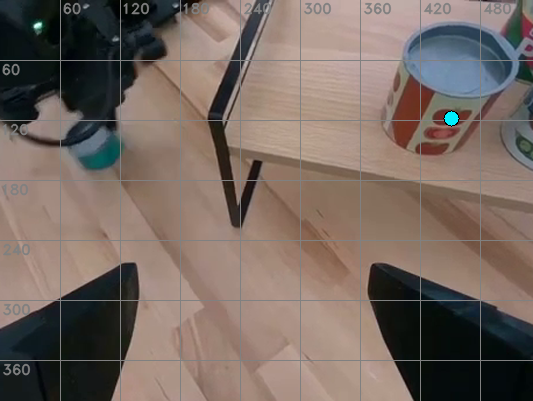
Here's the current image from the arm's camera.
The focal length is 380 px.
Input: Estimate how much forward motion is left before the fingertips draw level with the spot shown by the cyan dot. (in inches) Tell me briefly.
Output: Estimated 5.5 in.
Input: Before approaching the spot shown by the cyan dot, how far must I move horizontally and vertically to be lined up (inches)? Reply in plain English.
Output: Needs 5.0 in right and 1.1 in up to point at the spot shown by the cyan dot.
